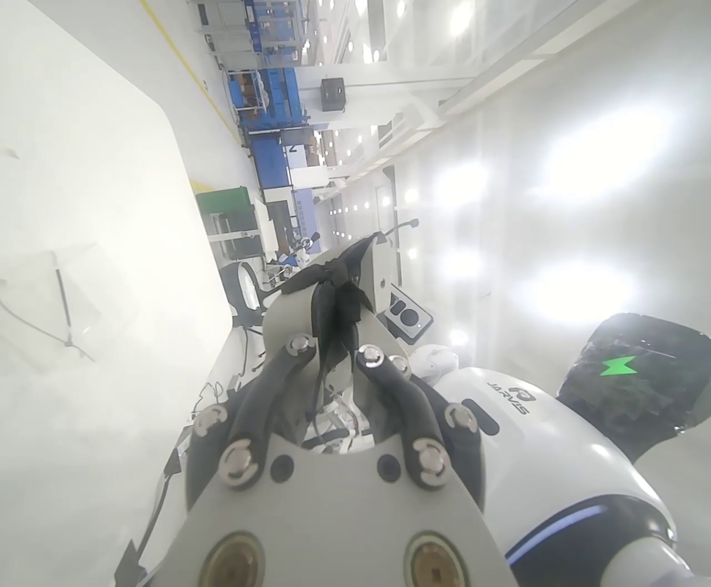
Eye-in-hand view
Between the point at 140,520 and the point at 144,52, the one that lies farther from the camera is the point at 144,52.
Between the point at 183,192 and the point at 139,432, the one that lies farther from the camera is the point at 183,192.
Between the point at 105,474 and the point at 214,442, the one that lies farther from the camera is the point at 105,474.
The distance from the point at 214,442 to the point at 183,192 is 0.70 m.
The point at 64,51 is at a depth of 0.33 m.
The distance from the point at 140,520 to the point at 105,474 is 0.09 m.
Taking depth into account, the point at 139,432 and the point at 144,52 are 3.03 m apart.
